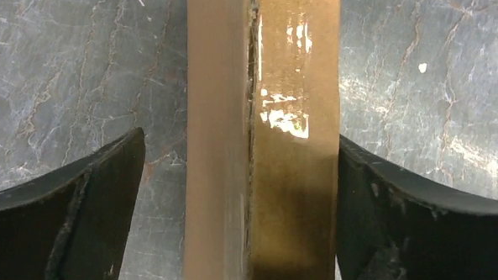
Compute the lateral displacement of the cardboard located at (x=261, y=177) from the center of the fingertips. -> 1.0 cm to the right
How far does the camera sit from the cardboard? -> ~10.1 cm
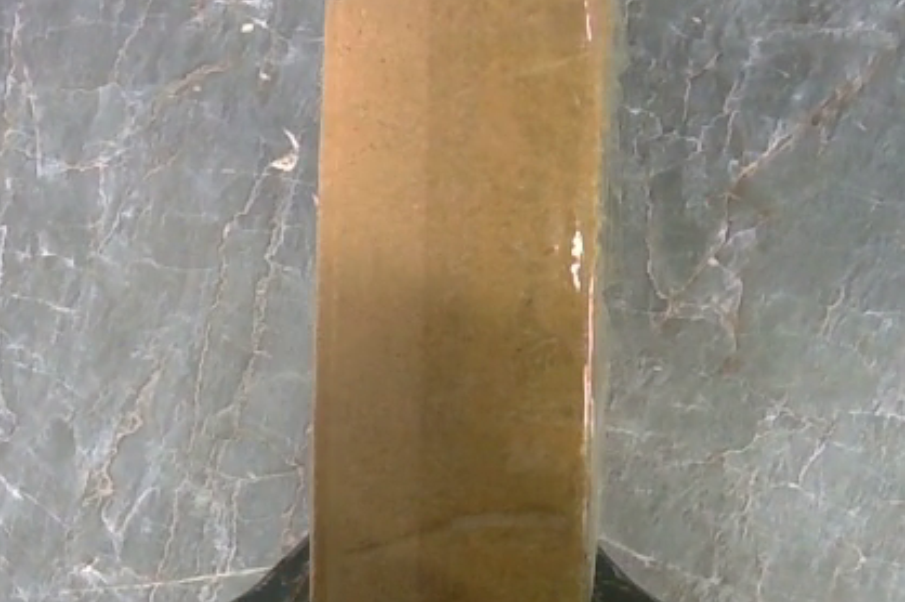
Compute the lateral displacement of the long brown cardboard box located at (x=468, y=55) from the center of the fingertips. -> 0.3 cm to the right
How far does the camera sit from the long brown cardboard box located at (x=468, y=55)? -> ~9.5 cm
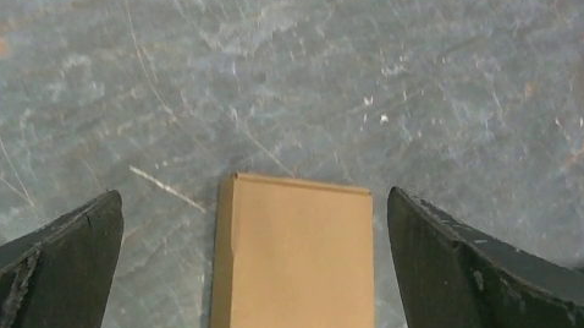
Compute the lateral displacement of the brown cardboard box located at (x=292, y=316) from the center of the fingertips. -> 2.7 cm to the right
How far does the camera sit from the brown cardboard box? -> ~36.5 cm
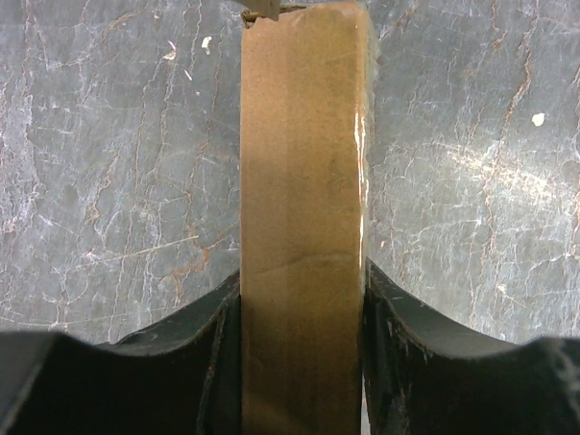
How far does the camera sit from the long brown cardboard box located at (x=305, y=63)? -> ~9.7 cm
